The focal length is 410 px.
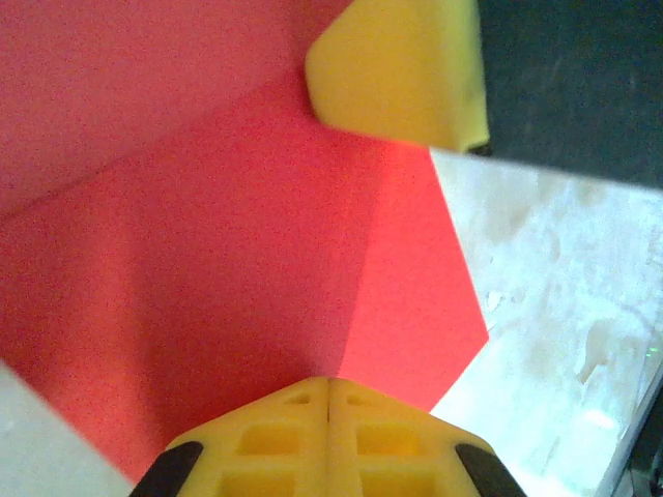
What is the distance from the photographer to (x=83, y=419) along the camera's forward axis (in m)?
0.067

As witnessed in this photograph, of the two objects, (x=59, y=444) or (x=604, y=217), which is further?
(x=604, y=217)

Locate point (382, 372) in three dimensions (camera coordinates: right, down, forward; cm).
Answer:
(1.5, 3.2, 10.8)

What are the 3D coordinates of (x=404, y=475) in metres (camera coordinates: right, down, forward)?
(0.012, 0.033, 0.059)

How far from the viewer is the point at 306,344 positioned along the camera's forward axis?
0.304 feet

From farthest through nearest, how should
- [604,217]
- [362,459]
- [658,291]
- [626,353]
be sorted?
[658,291] → [626,353] → [604,217] → [362,459]

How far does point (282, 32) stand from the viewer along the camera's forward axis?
84 millimetres

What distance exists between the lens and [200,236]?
3.01 inches

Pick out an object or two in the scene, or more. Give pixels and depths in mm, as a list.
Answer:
- paper (207, 259): 78 mm

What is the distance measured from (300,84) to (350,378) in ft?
0.229

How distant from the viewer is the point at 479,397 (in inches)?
5.37

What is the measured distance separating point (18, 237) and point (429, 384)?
106 millimetres

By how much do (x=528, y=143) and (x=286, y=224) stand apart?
0.048 metres

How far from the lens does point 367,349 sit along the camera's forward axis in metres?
0.104

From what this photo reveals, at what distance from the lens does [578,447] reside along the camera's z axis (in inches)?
7.47

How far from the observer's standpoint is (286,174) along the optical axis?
0.086 m

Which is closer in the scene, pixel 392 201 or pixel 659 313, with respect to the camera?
pixel 392 201

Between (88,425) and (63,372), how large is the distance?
0.010m
